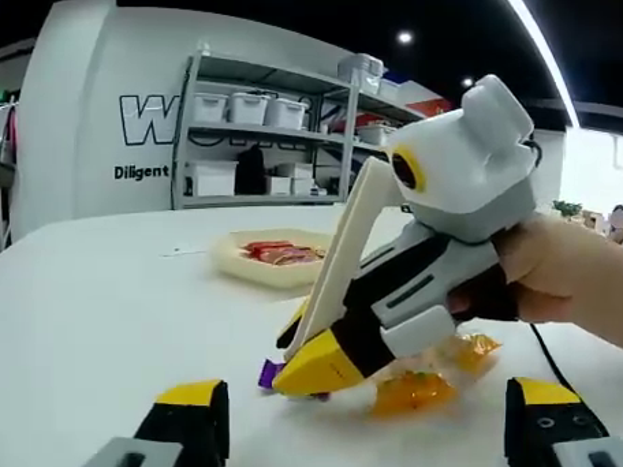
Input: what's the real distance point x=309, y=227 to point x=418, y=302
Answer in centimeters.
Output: 62.8 centimeters
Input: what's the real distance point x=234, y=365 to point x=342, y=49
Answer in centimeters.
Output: 357.1 centimeters
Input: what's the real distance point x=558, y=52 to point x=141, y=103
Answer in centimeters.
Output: 439.3 centimeters
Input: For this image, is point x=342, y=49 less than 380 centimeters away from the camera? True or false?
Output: true
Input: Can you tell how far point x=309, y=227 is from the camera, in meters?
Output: 0.747 meters
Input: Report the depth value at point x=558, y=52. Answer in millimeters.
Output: 1913 millimeters
